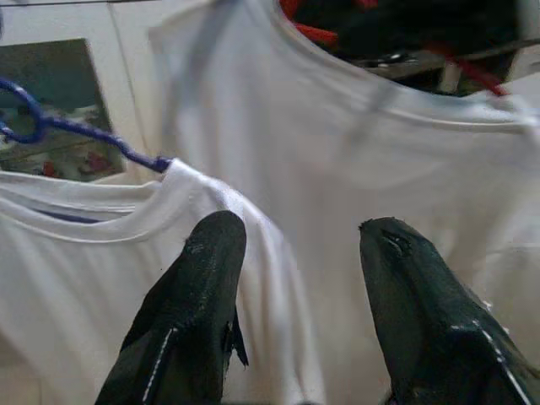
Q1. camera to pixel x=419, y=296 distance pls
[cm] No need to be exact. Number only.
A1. 7

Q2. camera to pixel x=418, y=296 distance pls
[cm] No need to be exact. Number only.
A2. 7

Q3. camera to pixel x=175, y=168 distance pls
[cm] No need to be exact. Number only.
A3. 24

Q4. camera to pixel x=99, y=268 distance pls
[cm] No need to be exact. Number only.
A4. 29

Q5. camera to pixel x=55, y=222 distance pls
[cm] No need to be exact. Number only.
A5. 27

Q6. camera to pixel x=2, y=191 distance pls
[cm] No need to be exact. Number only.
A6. 26

